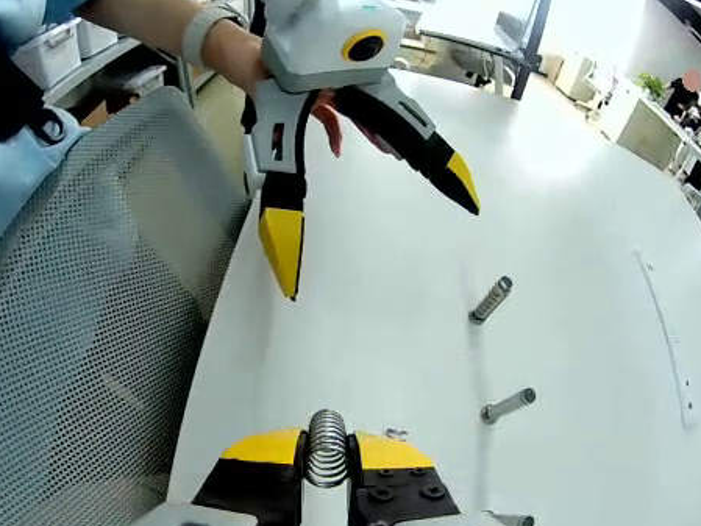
Tell me the distance between the spot at pixel (533, 440) and the spot at pixel (505, 206). Measure in mm. A rough figure will do. Digits only.
282

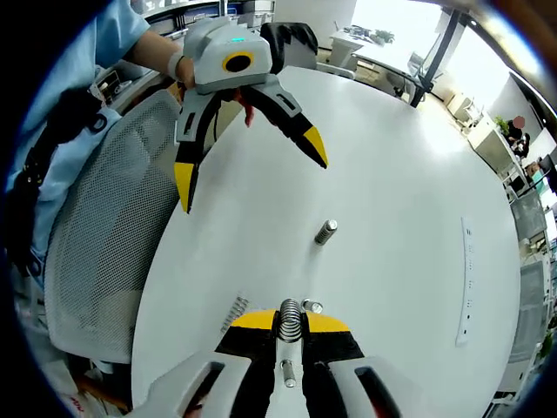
Tell me the distance between the spot at pixel (384, 97) and the spot at pixel (252, 232). Measure in mm. A rough figure will do. Digits only.
615

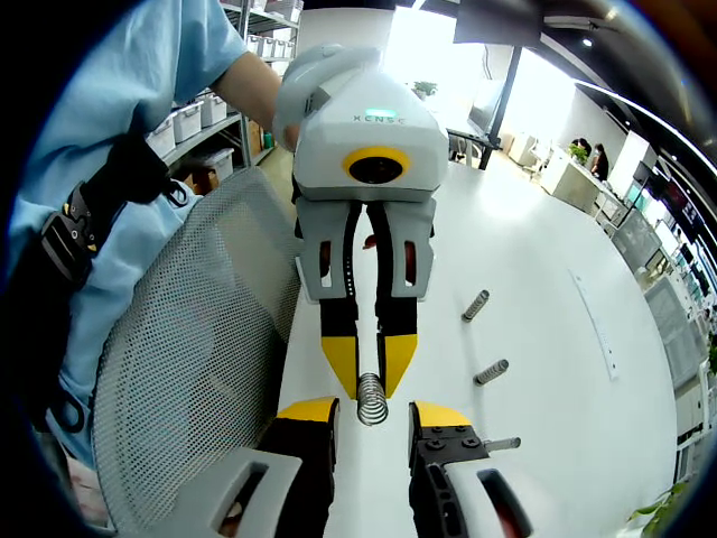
Tell me the distance between the spot at pixel (248, 132) and the spot at pixel (508, 185). Measure in mm. A rough figure will do. Digits only.
2130

